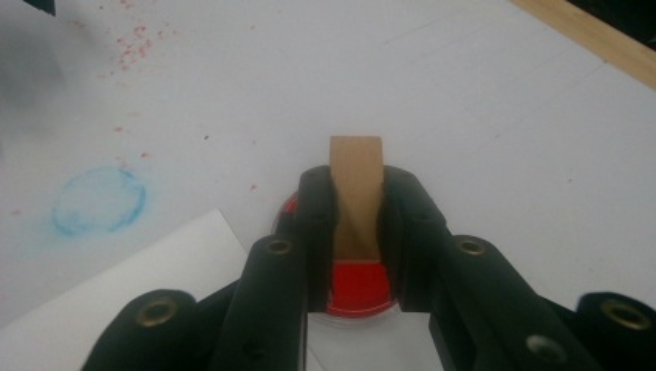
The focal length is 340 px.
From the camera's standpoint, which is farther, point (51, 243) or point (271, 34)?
point (271, 34)

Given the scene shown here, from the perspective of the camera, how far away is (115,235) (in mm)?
180

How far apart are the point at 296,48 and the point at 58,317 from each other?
230 mm

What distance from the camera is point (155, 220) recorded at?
0.186m

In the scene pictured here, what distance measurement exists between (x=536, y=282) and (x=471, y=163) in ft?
0.265

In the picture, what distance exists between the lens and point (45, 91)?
22.9 cm

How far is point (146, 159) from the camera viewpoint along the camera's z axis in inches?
8.11

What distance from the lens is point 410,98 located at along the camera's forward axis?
25.1 cm

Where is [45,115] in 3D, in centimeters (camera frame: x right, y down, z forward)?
(-18.5, -4.6, 21.9)

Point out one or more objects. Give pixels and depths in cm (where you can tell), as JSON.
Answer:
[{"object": "small wooden block", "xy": [356, 192], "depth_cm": 9.6}, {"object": "faint blue ring stain", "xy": [99, 200]}]

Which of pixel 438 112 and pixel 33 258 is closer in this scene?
pixel 33 258

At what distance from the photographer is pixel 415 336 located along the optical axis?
0.163m

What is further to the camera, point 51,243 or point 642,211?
point 642,211

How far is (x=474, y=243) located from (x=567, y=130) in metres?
0.231

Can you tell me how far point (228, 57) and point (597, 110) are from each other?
0.949ft

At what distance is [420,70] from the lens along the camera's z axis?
0.268 meters

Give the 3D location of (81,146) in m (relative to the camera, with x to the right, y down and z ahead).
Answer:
(-0.154, -0.024, 0.208)

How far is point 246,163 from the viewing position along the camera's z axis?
0.688 feet
